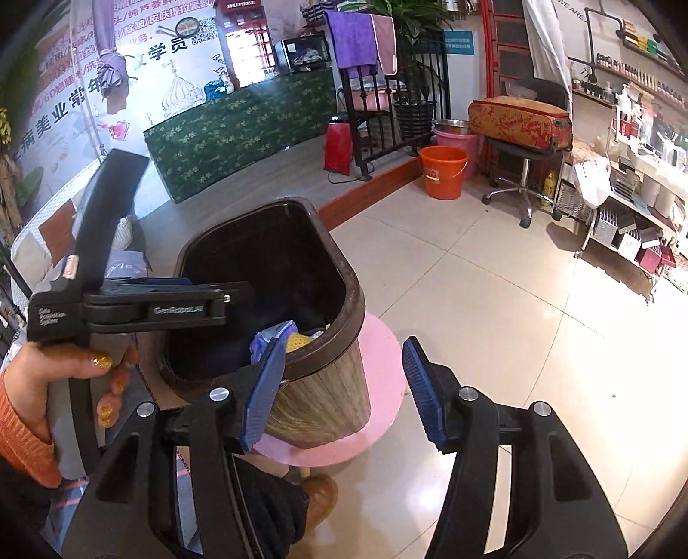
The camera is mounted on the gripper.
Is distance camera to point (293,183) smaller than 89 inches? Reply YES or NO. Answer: YES
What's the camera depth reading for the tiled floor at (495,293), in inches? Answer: 34.7 inches
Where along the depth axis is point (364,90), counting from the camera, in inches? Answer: 43.6 inches
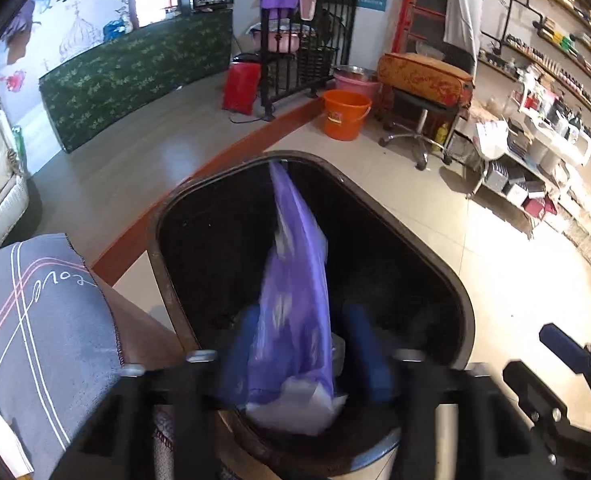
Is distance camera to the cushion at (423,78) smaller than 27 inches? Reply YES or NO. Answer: NO
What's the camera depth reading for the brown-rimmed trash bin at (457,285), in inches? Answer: 6.6 inches
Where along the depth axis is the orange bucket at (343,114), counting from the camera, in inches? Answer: 48.5 inches
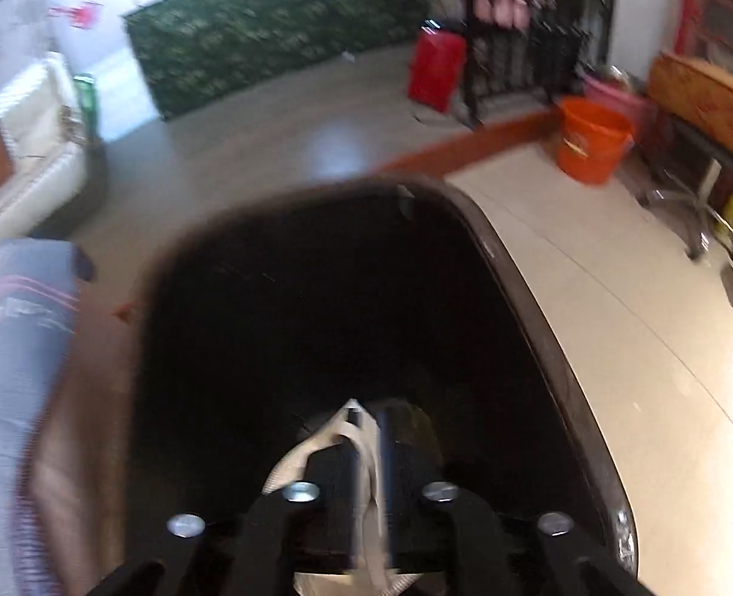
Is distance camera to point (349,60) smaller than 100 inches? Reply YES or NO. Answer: YES
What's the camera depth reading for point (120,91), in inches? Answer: 64.5 inches
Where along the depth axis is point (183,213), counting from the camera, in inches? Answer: 41.5 inches
